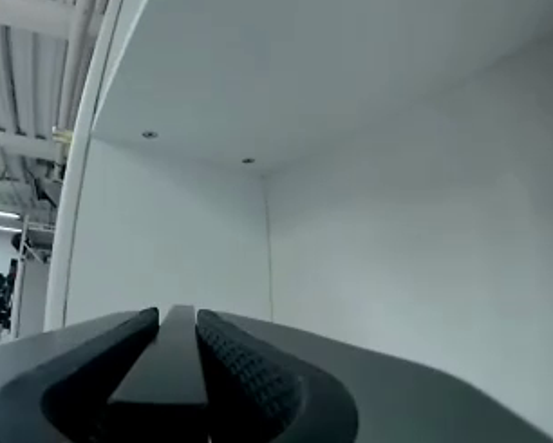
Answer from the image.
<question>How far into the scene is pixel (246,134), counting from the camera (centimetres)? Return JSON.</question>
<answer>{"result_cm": 27.0}</answer>
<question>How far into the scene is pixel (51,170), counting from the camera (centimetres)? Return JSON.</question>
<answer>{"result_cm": 270.6}</answer>
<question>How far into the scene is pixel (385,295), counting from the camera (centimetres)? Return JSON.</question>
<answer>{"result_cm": 26.3}</answer>
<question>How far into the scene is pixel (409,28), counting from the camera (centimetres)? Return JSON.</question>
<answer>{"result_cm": 15.8}</answer>
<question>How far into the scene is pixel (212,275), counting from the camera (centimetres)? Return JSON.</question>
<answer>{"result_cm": 30.3}</answer>
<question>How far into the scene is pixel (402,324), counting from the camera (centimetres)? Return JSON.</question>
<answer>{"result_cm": 24.8}</answer>
